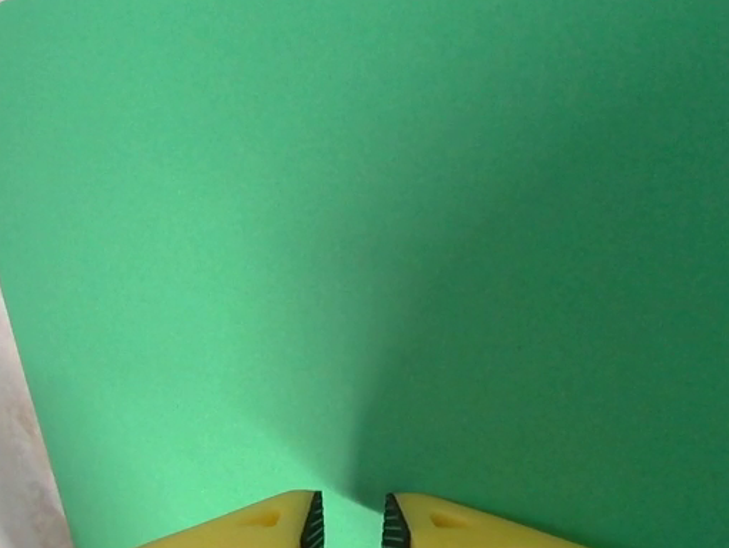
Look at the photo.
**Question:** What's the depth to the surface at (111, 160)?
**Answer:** 4.2 inches.

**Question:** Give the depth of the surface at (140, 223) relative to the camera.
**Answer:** 4.2 inches.

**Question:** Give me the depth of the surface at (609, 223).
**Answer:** 2.4 inches.

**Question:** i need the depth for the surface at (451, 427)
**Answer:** 3.2 inches.

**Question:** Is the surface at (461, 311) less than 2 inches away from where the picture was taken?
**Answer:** No.

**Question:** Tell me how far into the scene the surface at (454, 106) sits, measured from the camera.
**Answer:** 2.7 inches.

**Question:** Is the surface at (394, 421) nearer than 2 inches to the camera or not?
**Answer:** No.

